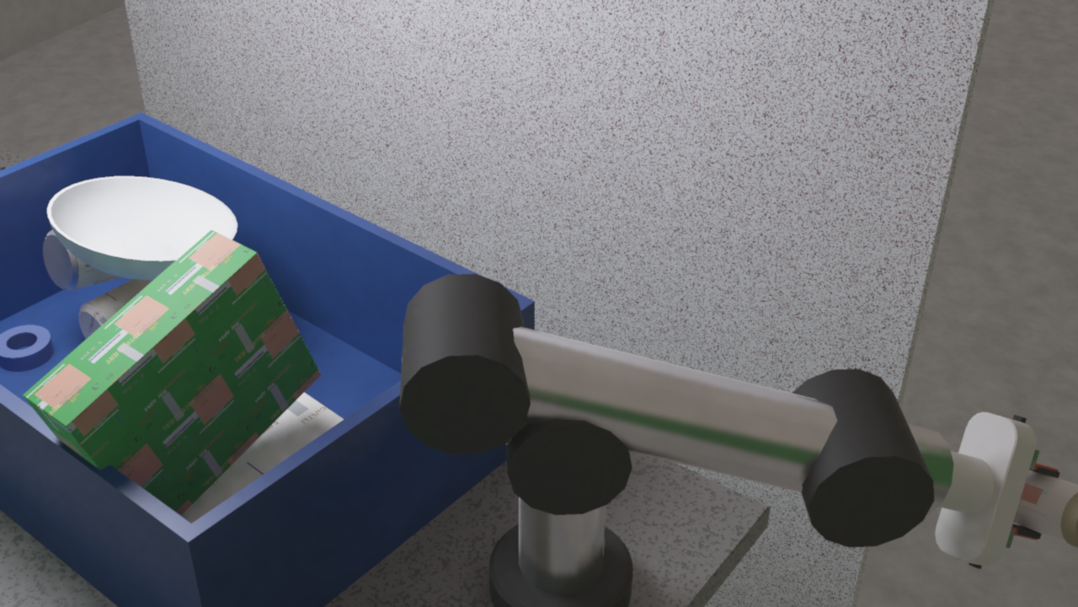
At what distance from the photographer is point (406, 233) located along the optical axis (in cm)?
183.3

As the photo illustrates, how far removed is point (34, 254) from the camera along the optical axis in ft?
4.681

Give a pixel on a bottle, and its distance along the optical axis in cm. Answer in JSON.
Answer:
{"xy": [1049, 507], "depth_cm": 104.4}

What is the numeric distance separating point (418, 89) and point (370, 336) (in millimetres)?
452

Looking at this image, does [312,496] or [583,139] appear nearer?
[312,496]

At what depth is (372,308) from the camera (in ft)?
4.375

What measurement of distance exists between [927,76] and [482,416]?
24.16 inches

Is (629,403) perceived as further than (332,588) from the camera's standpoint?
No

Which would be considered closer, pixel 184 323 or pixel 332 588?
pixel 184 323

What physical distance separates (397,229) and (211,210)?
500mm

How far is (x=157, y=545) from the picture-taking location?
3.171 feet

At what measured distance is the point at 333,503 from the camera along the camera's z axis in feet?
3.434

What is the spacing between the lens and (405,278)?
4.169 feet

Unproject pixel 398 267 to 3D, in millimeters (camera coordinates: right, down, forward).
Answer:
(-141, -36, 1270)

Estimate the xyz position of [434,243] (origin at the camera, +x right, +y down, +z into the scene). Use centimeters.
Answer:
(-15.0, -8.6, 180.7)

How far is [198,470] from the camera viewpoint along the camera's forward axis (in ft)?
3.503

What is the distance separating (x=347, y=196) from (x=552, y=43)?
500 millimetres

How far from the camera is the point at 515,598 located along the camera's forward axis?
105.8 cm
